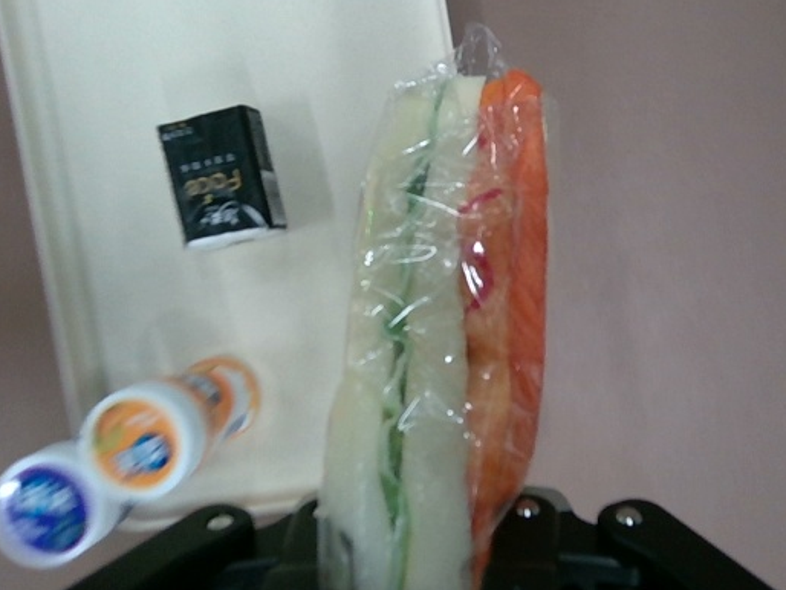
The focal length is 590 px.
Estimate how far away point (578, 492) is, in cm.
35.2
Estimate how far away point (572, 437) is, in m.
0.351
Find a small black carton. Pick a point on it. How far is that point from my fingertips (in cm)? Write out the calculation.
Where the fingertips would meet: pixel (445, 458), depth ≈ 15.5 cm
Small black carton: pixel (220, 173), depth ≈ 32.3 cm
Ahead = object depth − fingertip depth = 32.3 − 15.5 = 16.8 cm
Right of the fingertips ≈ -13.4 cm
Down from the fingertips ≈ -9.9 cm
Distance = √(ahead² + right² + down²) = √(16.8² + (-13.4)² + (-9.9)²) = 23.7 cm
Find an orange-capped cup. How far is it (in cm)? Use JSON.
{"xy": [156, 431], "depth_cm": 27.6}
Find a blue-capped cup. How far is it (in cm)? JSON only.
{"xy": [42, 508], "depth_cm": 28.0}
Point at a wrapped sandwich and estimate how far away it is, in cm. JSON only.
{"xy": [447, 346], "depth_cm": 11.3}
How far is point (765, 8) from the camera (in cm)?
33.6
